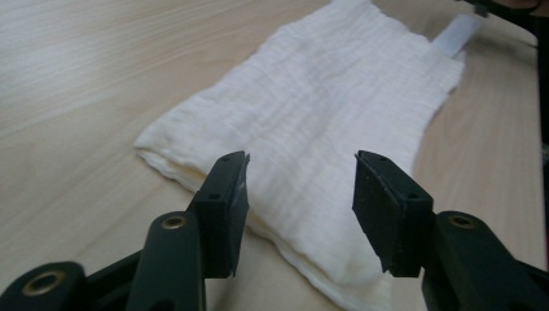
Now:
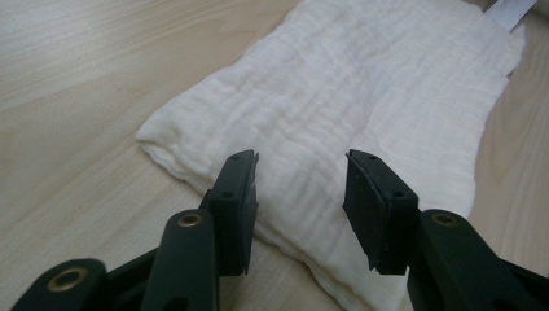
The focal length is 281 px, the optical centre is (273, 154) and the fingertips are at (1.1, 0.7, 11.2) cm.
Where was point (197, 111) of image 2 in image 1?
[184, 123]
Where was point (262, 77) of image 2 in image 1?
[236, 92]
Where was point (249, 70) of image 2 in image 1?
[225, 88]
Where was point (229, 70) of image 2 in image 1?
[210, 89]
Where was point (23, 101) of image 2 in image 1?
[40, 120]
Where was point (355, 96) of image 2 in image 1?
[313, 109]
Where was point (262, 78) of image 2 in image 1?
[236, 93]
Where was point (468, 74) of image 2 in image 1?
[413, 91]
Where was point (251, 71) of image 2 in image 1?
[228, 89]
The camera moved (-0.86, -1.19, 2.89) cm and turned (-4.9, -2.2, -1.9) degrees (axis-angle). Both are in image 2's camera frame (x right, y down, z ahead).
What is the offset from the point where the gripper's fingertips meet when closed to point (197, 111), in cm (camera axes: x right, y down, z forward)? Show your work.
Match in image 1: (184, 123)
Lens distortion: small
Corrected for the turn = (184, 123) rotated by (4.9, 2.2, 1.9) degrees = (196, 96)
Disparity in y = 96 − 111 = -15 px
Pixels from centre = 96 − 154 = -58 px
Depth = (focal length × move down − pixels from centre × move ahead) ÷ disparity = (281 × (-1.19) − (-58) × 2.89) ÷ (-15) = (-334.39 − (-167.62)) ÷ (-15) = -166.77 ÷ (-15) = 11.1 cm
Right of the camera = (x − centre x) × depth ÷ focal length = (197 − 273) × 11.1 ÷ 281 = -3.0 cm
Down from the camera = (y − centre y) × depth ÷ focal length = (111 − 154) × 11.1 ÷ 281 = -1.7 cm
From the fingertips = (right, down, depth) − fingertips = (-3.0, -1.7, 11.1) − (1.1, 0.7, 11.2) = (-4.1, -2.4, -0.1) cm
Between the fingers? no
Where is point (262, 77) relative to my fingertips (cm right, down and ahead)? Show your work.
Match in image 1: (236, 92)
Lens distortion: small
Corrected for the turn = (236, 92) rotated by (4.9, 2.2, 1.9) degrees = (249, 66)
Disparity in x = 249 − 262 = -13 px
Pixels from centre = 249 − 273 = -24 px
Depth = (focal length × move right − pixels from centre × move ahead) ÷ disparity = (281 × (-0.86) − (-24) × 2.89) ÷ (-13) = (-241.66 − (-69.36)) ÷ (-13) = -172.3 ÷ (-13) = 13.3 cm
Right of the camera = (x − centre x) × depth ÷ focal length = (262 − 273) × 13.3 ÷ 281 = -0.5 cm
Down from the camera = (y − centre y) × depth ÷ focal length = (77 − 154) × 13.3 ÷ 281 = -3.6 cm
From the fingertips = (right, down, depth) − fingertips = (-0.5, -3.6, 13.3) − (1.1, 0.7, 11.2) = (-1.6, -4.3, 2.1) cm
Between the fingers? no
